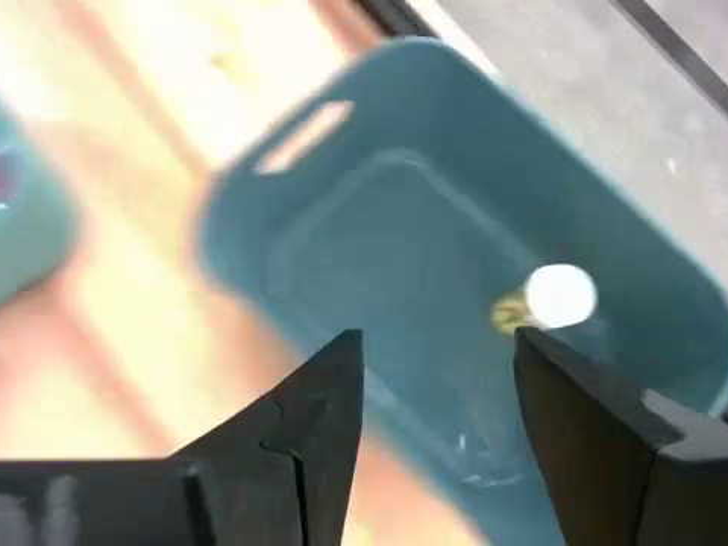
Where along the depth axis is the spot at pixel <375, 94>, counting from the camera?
roughly 8.9 in

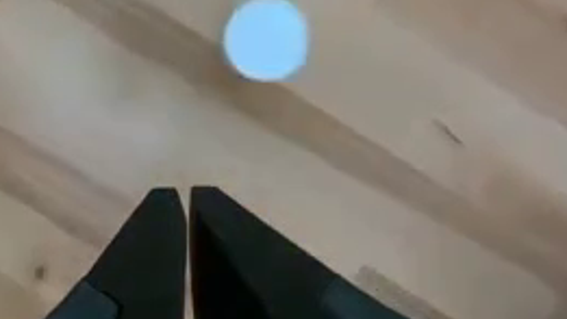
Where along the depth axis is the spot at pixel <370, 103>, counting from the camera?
roughly 11.2 in

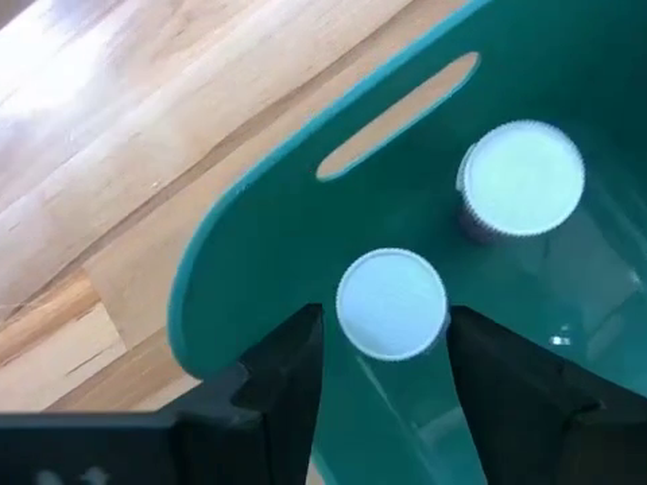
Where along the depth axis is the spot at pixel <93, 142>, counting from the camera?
roughly 7.9 in

